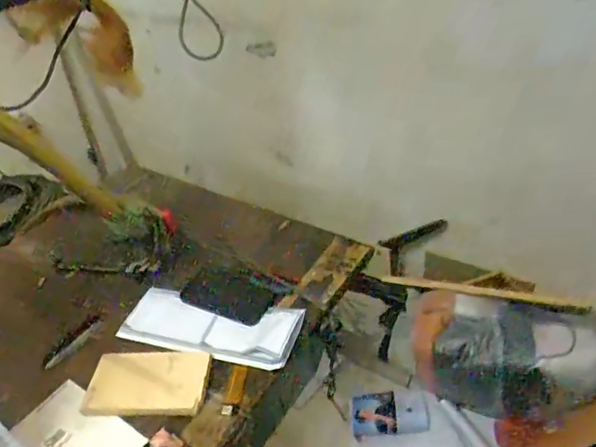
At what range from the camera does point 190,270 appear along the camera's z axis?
935 mm

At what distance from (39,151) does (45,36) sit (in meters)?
0.811

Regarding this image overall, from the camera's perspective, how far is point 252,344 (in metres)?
0.787

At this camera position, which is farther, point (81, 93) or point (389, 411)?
point (81, 93)

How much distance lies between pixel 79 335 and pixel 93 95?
0.834 metres

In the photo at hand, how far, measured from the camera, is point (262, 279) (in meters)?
0.900

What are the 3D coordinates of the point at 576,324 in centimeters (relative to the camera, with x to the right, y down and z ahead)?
(57.8, 20.9, 102.7)

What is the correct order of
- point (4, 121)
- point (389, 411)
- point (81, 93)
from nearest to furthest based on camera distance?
point (4, 121)
point (389, 411)
point (81, 93)

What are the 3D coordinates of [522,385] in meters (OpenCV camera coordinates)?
(0.475, 0.343, 1.046)

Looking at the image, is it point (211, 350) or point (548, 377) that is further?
point (548, 377)

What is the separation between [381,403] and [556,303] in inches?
17.97

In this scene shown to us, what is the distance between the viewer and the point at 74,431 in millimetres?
711

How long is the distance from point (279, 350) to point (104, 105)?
1.041 meters

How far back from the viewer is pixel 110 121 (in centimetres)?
152.5

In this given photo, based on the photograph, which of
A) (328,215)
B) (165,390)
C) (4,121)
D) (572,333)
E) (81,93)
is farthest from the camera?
(328,215)

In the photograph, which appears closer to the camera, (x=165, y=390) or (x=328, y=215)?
(x=165, y=390)

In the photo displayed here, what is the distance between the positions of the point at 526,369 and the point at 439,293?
0.243 metres

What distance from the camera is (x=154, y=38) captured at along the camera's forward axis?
4.419 feet

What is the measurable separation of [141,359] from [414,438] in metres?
0.702

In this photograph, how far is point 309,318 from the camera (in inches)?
34.21

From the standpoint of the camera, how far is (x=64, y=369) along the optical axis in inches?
34.73

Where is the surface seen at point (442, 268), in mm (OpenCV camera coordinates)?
(388, 120, 1327)

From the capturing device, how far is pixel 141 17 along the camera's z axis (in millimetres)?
1287
